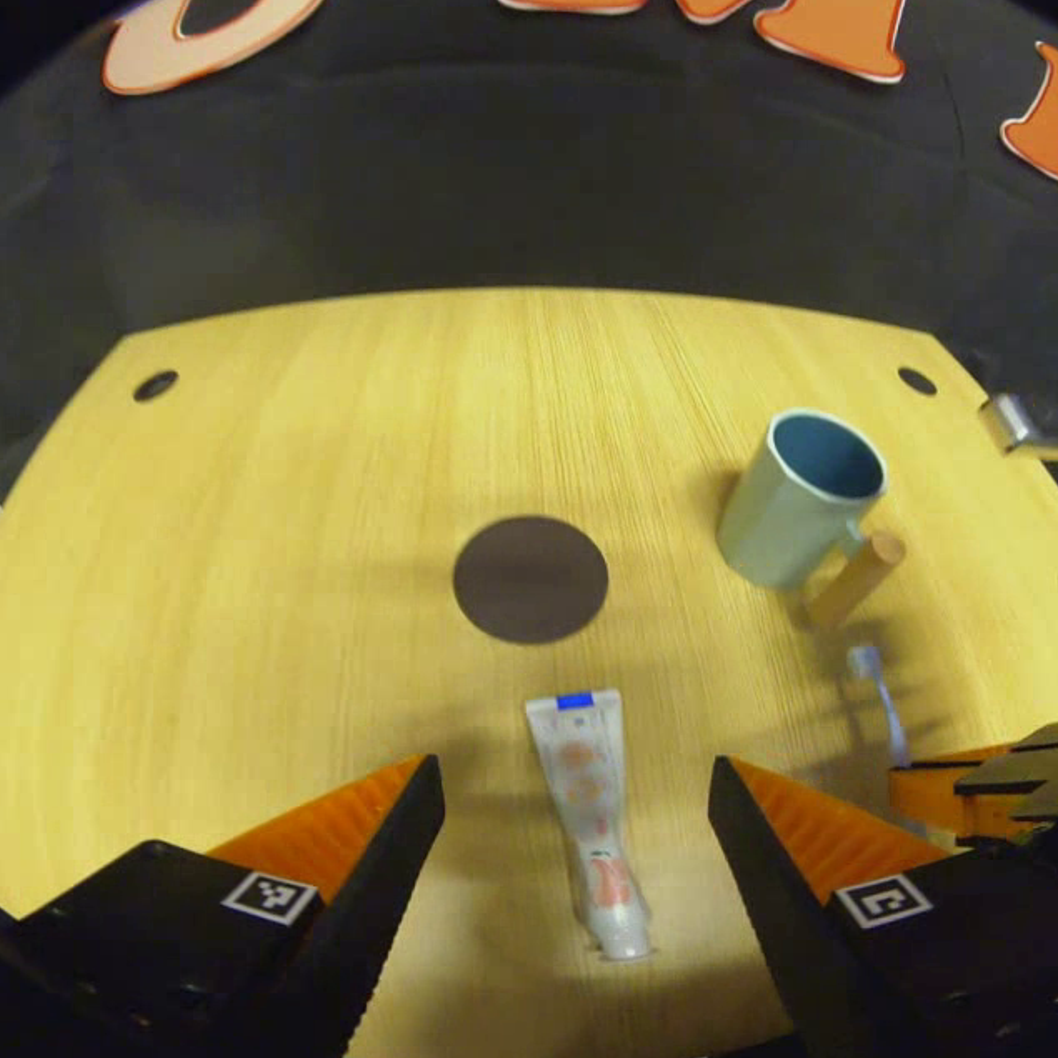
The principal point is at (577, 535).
**Question:** Measured from the camera, what are the coordinates of the cup along x right, y down, z forward? Please use m.
**Answer:** (0.139, -0.009, 0.295)

**Question:** In m, what is the displacement from the camera's optical center to the white toothpaste tube? Use the axes x right, y down, z forward.
**Answer:** (0.002, 0.155, 0.242)

